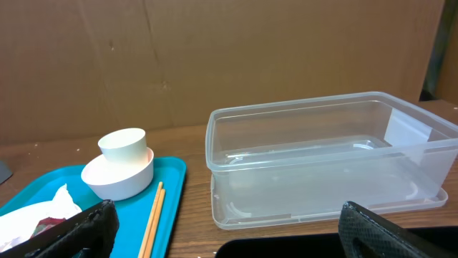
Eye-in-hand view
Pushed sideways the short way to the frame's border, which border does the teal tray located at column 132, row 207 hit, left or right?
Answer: Left.
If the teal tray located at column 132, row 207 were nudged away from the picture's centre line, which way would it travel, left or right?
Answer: Left.
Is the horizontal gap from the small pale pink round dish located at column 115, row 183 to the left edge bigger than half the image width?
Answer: No.
